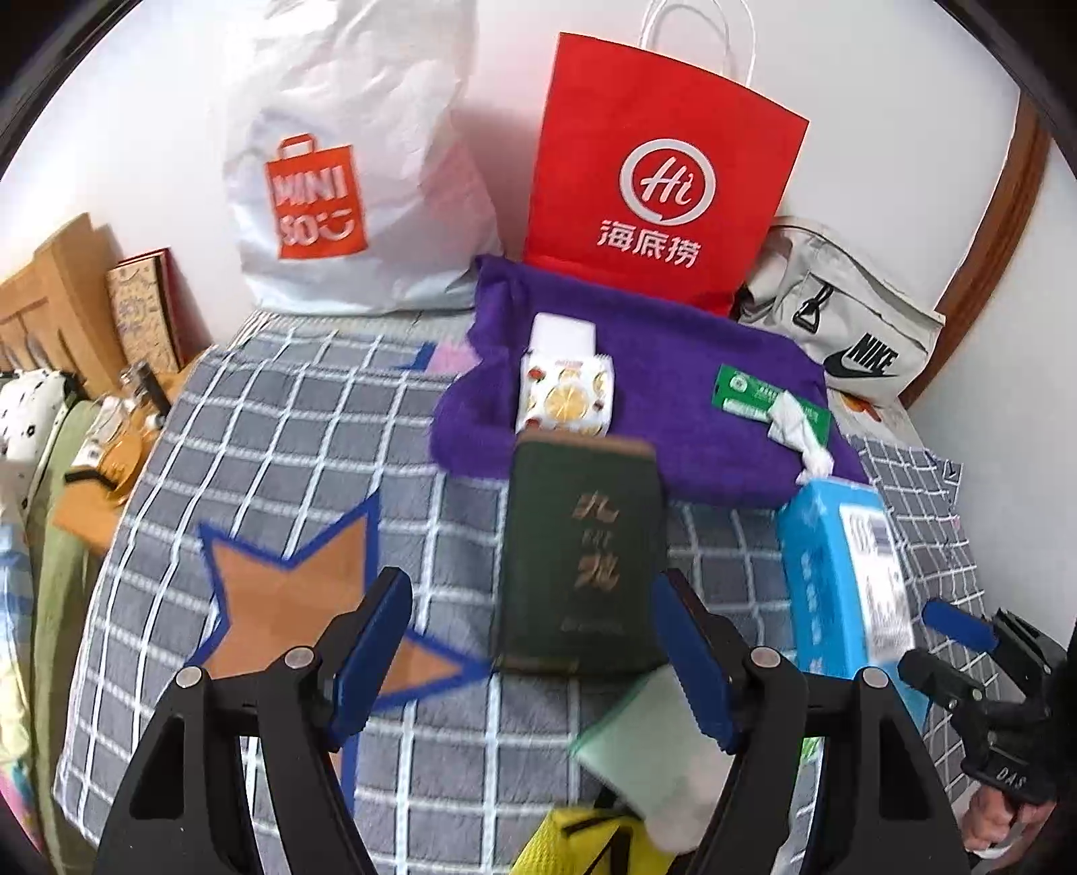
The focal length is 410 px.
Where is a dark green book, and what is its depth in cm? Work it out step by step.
Position in the image: (581, 550)
Endpoints: (501, 551), (667, 559)
Size in the image = sqrt((667 - 501)**2 + (559 - 551)**2) = 166 px
Physical size ~ 7.7 cm
Depth = focal length * physical size / size in the image = 410 * 7.7 / 166 = 19.0 cm
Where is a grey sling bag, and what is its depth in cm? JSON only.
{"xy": [849, 322], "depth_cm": 34.6}
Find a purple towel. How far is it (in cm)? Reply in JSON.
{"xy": [672, 416], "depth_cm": 32.4}
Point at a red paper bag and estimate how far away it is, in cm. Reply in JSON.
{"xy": [664, 168], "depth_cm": 26.9}
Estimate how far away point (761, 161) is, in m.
0.245
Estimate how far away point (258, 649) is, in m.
0.175
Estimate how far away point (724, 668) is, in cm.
6.9
